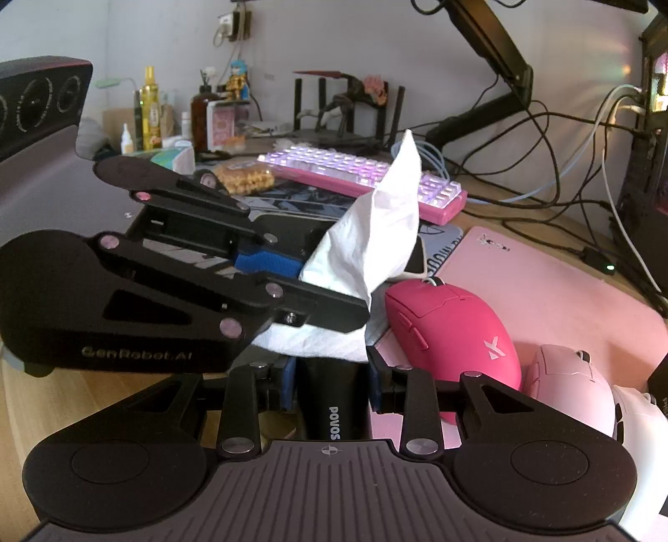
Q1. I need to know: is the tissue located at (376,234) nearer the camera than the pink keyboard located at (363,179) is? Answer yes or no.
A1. yes

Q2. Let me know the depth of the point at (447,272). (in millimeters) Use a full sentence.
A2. Seen from the camera, the point at (447,272) lies at a depth of 266mm.

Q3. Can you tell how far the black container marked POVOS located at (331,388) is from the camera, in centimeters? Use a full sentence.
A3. The black container marked POVOS located at (331,388) sits 11.0cm from the camera.

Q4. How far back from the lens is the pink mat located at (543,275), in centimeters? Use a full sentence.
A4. The pink mat located at (543,275) has a depth from the camera of 27.5cm.

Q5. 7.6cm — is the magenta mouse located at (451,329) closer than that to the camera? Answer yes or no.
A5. no

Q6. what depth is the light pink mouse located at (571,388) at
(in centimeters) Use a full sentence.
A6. The z-distance from the camera to the light pink mouse located at (571,388) is 11.7cm.

